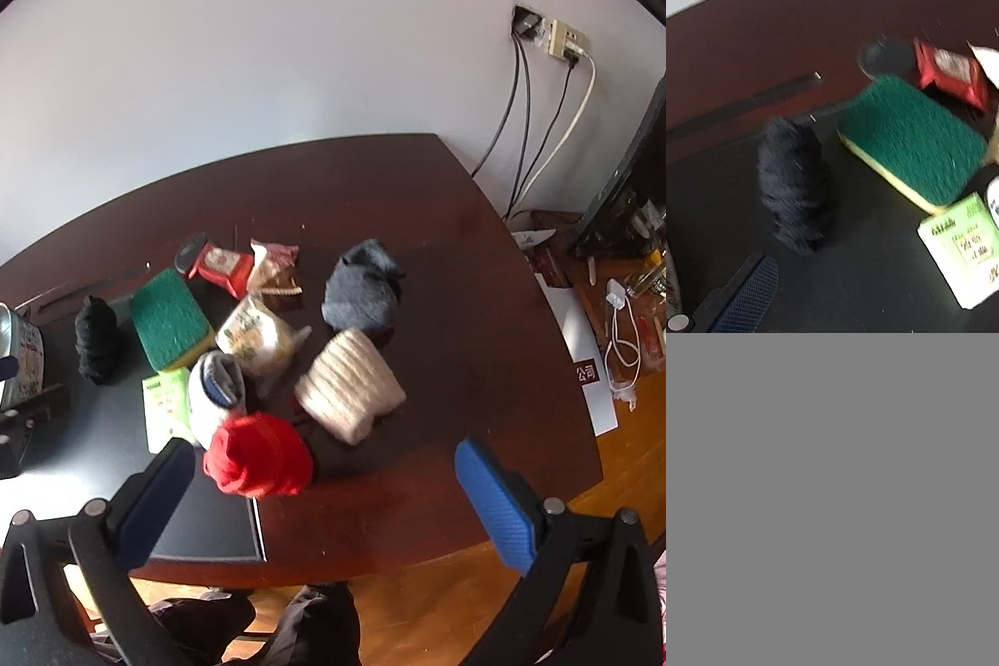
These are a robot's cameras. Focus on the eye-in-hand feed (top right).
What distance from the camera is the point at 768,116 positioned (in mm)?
311

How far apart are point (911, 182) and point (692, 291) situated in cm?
21.6

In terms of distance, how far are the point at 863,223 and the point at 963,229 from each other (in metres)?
0.084

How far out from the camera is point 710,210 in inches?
11.09

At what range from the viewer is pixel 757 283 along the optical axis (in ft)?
0.332

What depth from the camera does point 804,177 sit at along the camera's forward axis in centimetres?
21.1

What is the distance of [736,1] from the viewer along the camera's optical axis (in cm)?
39.1

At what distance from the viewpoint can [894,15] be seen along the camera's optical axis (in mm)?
348

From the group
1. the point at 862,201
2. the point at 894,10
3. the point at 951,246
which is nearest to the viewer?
the point at 951,246

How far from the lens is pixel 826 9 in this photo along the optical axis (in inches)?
14.32

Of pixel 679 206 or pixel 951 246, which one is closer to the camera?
pixel 951 246

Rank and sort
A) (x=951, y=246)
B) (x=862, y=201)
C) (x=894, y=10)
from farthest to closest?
1. (x=894, y=10)
2. (x=862, y=201)
3. (x=951, y=246)

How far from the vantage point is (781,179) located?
213 mm

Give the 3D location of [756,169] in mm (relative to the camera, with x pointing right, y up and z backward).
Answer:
(-71, -3, -291)

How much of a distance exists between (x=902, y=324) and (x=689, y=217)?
0.213m

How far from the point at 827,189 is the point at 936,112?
0.347ft

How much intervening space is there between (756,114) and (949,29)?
0.241m

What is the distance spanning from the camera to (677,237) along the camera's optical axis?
0.905 ft

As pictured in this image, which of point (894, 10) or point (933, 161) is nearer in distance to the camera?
point (933, 161)

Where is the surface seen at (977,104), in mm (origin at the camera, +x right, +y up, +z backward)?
(127, 56, -256)

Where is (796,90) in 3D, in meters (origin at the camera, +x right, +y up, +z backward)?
(-0.039, 0.077, -0.319)

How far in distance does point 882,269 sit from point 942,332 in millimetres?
72

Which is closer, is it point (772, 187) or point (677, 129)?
point (772, 187)
